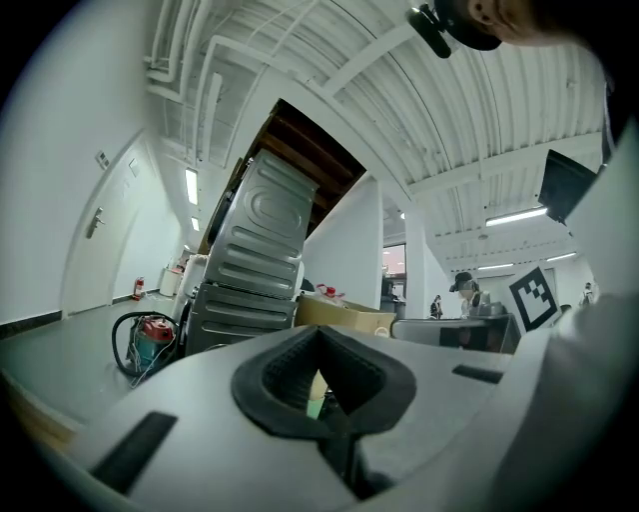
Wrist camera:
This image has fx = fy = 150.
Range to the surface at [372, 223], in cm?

161 cm

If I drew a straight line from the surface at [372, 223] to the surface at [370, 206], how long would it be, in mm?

250 mm

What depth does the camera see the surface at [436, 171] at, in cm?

159 cm

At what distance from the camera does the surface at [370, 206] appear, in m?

1.71 m

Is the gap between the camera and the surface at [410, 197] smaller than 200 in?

yes

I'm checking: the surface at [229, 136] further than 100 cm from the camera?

yes

